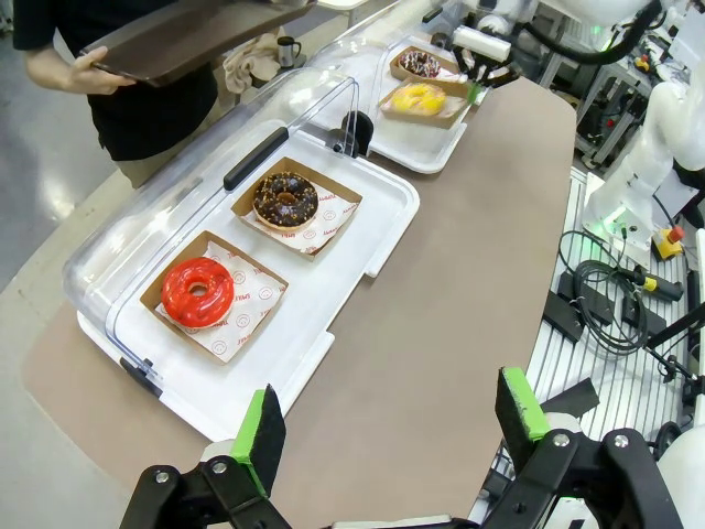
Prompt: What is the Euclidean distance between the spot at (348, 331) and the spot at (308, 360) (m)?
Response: 0.073 m

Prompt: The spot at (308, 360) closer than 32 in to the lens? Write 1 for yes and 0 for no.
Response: 1

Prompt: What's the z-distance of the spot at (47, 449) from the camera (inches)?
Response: 41.2 in

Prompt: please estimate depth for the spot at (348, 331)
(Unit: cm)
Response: 50.0 cm

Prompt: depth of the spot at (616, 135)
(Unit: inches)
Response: 79.2 in

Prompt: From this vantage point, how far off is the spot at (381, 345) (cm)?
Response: 49.7 cm

